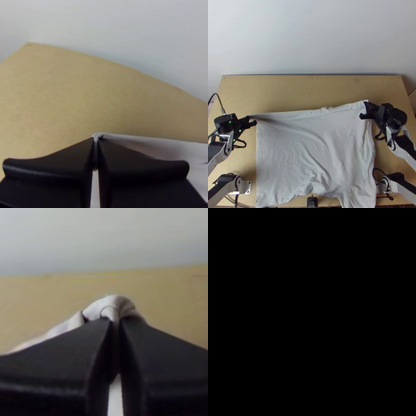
<question>Give the range difference of the spot at pixel (155, 283) relative to the spot at pixel (201, 316). Roughly is fine. Answer in a sentence.</question>
<answer>The depth of the spot at pixel (155, 283) minus the depth of the spot at pixel (201, 316) comes out to 8 cm.</answer>
<question>What is the distance between the camera and the spot at pixel (22, 223)? Roughly is fine. Answer in a sentence.</question>
<answer>Relative to the camera, the spot at pixel (22, 223) sits at a depth of 50 cm.</answer>
<question>Depth of the spot at pixel (140, 325) from the viewer? Roughly is fine. Answer in a sentence.</question>
<answer>Seen from the camera, the spot at pixel (140, 325) lies at a depth of 9 cm.</answer>
<question>Where along the depth axis is the spot at pixel (116, 275), counting from the camera? Roughly is fine. Answer in a sentence.</question>
<answer>Seen from the camera, the spot at pixel (116, 275) lies at a depth of 45 cm.</answer>
<question>What is the depth value of the spot at pixel (54, 213)? Roughly is fine. Answer in a sentence.</question>
<answer>The distance between the lens and the spot at pixel (54, 213) is 47 cm.</answer>
<question>Between the spot at pixel (155, 283) and the spot at pixel (201, 316), what's the distance? Roughly is fine. Answer in a sentence.</question>
<answer>The 3D distance between the spot at pixel (155, 283) and the spot at pixel (201, 316) comes to 10 cm.</answer>
<question>How far does the spot at pixel (151, 242) lie from the point of view of this shot? Roughly is fine. Answer in a sentence.</question>
<answer>The z-distance from the camera to the spot at pixel (151, 242) is 46 cm.</answer>
